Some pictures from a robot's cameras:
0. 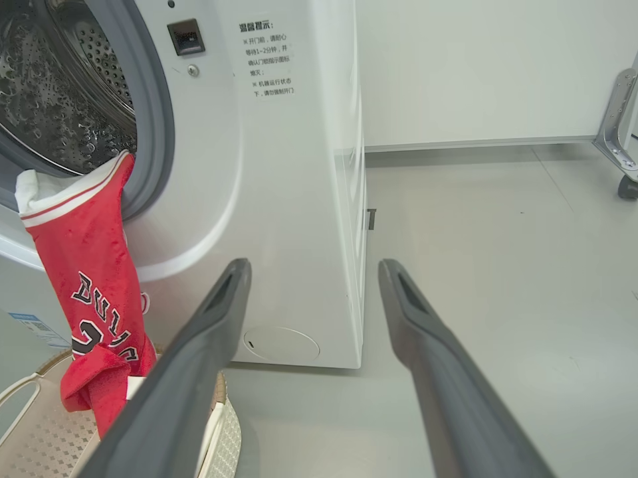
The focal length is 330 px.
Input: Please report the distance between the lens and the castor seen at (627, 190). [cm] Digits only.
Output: 70.4
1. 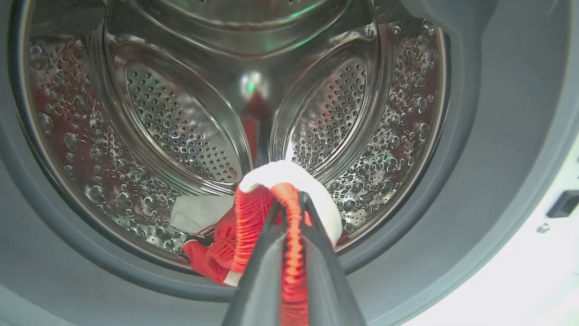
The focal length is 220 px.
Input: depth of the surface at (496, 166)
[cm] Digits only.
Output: 11.9
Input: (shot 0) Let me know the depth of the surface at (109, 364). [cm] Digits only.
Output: 29.7
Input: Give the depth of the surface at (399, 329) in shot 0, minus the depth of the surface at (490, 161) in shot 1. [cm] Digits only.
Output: -3.0
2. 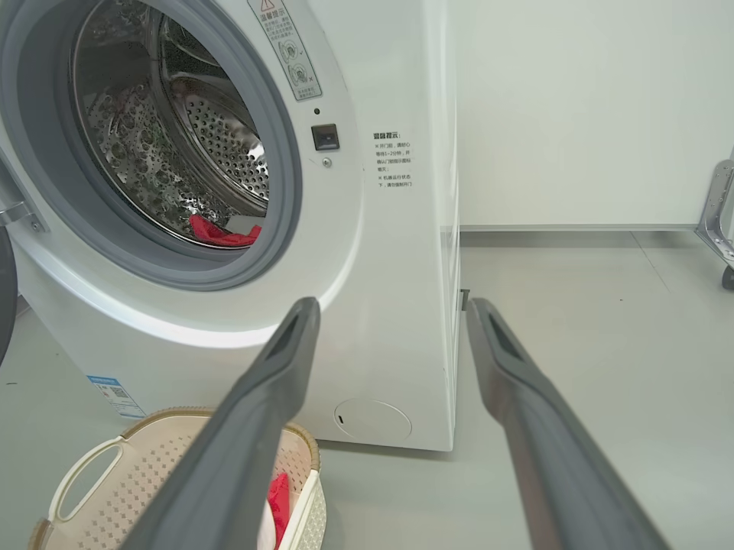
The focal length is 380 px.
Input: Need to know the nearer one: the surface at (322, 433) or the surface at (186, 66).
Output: surface at (322, 433)
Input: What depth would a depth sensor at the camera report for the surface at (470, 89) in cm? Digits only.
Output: 80.1
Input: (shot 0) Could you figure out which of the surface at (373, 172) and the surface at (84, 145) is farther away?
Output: surface at (373, 172)
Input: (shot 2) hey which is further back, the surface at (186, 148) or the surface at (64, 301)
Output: surface at (186, 148)
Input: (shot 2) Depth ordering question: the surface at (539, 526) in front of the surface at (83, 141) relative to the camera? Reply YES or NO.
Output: YES.
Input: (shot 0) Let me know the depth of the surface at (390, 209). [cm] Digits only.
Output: 79.4
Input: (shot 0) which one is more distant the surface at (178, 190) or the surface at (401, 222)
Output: surface at (401, 222)
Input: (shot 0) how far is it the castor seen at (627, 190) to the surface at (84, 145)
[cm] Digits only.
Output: 105.3
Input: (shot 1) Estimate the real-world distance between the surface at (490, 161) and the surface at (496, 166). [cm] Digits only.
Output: 0.4
